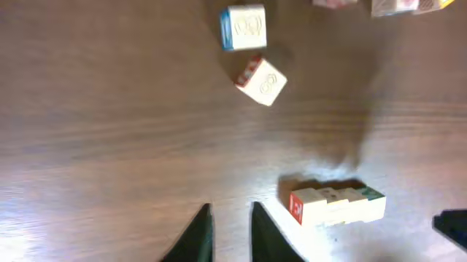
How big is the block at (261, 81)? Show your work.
Real size ≈ 3.7 cm
Opposite edges: (246, 70), (279, 93)
Apparent size = √((279 − 246)² + (93 − 70)²) = 40 px
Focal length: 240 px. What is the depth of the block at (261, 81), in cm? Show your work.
Depth = focal length × real size / apparent size = 240 × 3.7 / 40 = 22.2 cm
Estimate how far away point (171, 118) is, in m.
0.223
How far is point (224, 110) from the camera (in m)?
0.236
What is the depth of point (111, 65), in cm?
19.7
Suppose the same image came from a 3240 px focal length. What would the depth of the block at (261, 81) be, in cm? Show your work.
Depth = focal length × real size / apparent size = 3240 × 3.7 / 40 = 299.7 cm
